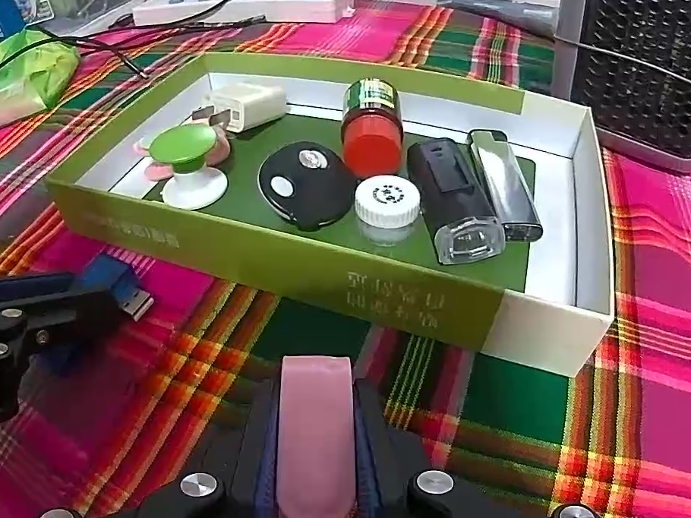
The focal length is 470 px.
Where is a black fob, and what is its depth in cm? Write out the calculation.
Pixel: (301, 185)
Opposite edges: (278, 150), (340, 219)
Apparent span = √((340 - 278)² + (219 - 150)²) = 93 px
Real span ≈ 4.1 cm
Distance = focal length · real span / apparent span = 470 · 4.1 / 93 = 20.7 cm
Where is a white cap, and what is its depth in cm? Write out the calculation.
Pixel: (386, 203)
Opposite edges: (354, 203), (420, 203)
Apparent span = 420 - 354 = 66 px
Real span ≈ 2.6 cm
Distance = focal length · real span / apparent span = 470 · 2.6 / 66 = 18.5 cm
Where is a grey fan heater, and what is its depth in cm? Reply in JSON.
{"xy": [651, 47], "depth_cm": 17.7}
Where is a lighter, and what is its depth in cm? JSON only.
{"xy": [503, 185], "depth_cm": 19.7}
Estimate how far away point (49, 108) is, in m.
0.33
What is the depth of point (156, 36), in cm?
44.1
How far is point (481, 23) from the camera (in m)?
0.40
